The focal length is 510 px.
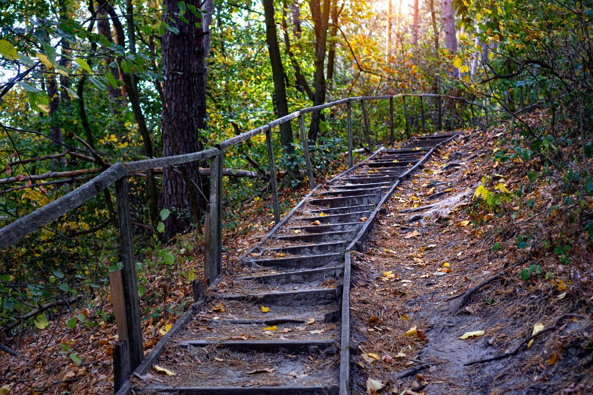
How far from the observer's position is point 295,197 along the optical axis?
928cm

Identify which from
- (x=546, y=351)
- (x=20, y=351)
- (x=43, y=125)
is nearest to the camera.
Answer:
(x=546, y=351)

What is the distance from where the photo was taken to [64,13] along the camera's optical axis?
8.06 m

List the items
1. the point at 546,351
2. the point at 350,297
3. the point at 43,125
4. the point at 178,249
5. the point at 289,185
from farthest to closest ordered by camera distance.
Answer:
the point at 43,125, the point at 289,185, the point at 178,249, the point at 350,297, the point at 546,351

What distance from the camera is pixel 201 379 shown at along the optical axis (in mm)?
3488

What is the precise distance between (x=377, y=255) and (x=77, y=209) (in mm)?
9237

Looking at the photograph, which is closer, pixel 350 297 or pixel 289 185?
pixel 350 297

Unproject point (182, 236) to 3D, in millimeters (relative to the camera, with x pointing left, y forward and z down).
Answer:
(1988, 8805, 674)

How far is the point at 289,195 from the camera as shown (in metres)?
9.59

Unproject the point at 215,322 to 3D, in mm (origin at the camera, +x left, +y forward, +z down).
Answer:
(704, 4418, 1092)

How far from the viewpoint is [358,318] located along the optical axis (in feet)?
13.8

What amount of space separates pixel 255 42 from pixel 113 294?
13.1 m

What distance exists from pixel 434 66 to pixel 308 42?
5.12m

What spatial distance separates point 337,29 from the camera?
14.2m

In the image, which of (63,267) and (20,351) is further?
(63,267)

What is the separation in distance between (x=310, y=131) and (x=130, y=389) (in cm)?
888

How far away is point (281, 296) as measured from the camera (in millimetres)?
4836

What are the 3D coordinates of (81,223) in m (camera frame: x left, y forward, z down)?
(5.37, 12.68, 0.65)

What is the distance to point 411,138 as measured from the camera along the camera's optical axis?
15.0 metres

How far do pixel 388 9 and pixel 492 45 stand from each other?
865 inches

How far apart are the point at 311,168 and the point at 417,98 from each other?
27.8 ft

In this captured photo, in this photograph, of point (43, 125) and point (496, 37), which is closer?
point (496, 37)

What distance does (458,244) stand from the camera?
5.69 m
